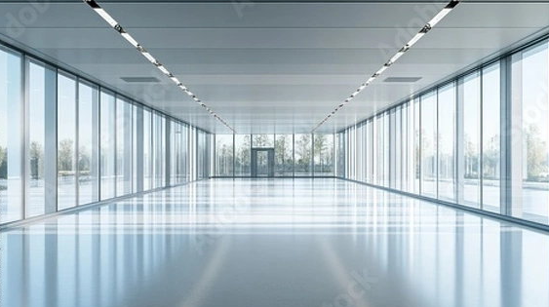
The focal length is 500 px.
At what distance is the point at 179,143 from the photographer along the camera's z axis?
30.1 meters

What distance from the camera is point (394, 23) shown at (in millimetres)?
8913

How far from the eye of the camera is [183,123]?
31185 mm

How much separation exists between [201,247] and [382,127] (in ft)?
63.6

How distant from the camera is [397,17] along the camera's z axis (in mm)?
8531

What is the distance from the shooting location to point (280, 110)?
76.0ft

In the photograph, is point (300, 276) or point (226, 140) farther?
point (226, 140)

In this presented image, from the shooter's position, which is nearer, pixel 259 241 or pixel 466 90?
pixel 259 241

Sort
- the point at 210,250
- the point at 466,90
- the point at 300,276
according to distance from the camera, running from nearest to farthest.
the point at 300,276 → the point at 210,250 → the point at 466,90

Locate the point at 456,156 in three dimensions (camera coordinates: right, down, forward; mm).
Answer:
(5732, 93, 15595)

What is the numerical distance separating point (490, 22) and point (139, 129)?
15878 mm

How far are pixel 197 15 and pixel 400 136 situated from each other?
15730 mm

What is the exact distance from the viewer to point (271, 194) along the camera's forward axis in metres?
20.1

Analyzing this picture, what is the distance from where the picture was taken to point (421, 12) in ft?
27.1

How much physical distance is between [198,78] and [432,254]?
365 inches

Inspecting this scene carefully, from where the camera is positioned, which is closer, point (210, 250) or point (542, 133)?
point (210, 250)

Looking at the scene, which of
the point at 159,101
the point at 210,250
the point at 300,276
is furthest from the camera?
the point at 159,101

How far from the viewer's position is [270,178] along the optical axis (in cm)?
3974

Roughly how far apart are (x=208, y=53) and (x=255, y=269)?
6.33 metres

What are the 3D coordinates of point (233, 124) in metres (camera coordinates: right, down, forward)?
(-2.60, -1.86, 31.51)

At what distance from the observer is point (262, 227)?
10.0 metres

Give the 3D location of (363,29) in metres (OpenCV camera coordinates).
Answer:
(1.67, -2.33, 9.33)

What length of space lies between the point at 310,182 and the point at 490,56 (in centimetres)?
2104
